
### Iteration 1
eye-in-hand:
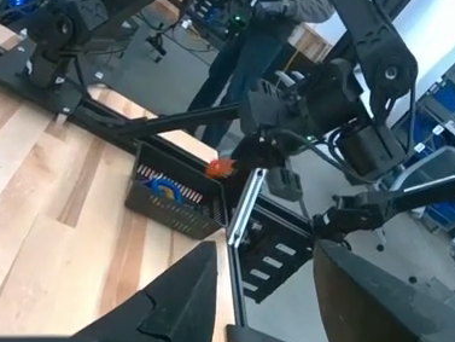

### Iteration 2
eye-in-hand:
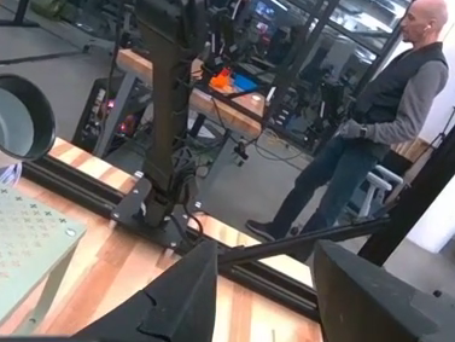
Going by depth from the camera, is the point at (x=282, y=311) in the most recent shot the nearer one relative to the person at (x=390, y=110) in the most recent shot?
yes
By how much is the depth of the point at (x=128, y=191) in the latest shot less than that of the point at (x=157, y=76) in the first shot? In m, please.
2.60 m
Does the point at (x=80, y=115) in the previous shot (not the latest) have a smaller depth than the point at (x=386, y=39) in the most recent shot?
yes
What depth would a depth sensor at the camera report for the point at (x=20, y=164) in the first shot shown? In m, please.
0.49 m
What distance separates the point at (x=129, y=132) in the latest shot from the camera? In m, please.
2.72 m
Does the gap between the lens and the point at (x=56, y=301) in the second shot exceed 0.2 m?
yes
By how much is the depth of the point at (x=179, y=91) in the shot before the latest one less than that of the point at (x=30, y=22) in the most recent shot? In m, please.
0.80 m
